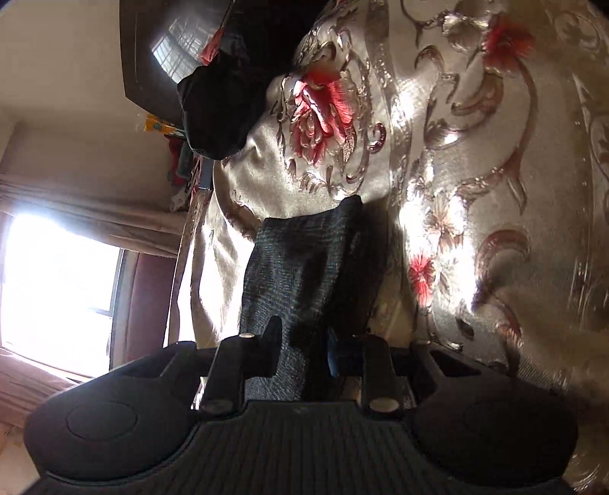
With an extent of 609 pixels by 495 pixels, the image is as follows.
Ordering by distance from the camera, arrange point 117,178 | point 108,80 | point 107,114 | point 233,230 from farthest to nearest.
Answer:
point 117,178, point 107,114, point 108,80, point 233,230

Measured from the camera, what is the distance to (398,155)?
130 millimetres

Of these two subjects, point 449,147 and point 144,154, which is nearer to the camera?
point 449,147

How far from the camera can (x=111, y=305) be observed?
202.4 centimetres

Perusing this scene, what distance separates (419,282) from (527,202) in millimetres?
56

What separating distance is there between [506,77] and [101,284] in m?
2.674

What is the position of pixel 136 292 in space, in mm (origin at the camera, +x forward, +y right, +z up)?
(1903, -1263, -269)

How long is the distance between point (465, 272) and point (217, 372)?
81mm

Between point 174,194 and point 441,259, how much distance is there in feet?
6.974

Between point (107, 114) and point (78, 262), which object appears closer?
point (107, 114)

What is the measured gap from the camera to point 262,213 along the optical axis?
0.966 feet

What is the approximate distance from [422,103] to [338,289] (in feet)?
0.308

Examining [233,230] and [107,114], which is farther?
[107,114]

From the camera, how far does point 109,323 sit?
204.9 centimetres

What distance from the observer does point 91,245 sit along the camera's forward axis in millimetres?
1947

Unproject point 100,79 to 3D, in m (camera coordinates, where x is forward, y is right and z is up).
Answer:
(1.189, -1.274, 1.129)

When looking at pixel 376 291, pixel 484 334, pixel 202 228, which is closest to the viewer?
pixel 484 334

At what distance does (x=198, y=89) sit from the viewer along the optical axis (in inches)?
12.80

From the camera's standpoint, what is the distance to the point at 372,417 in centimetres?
5.4

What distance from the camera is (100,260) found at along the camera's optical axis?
199.8 centimetres

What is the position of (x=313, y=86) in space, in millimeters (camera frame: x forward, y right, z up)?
(205, 11, 142)

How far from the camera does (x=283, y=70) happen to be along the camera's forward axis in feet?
0.907

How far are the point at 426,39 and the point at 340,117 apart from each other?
0.318ft
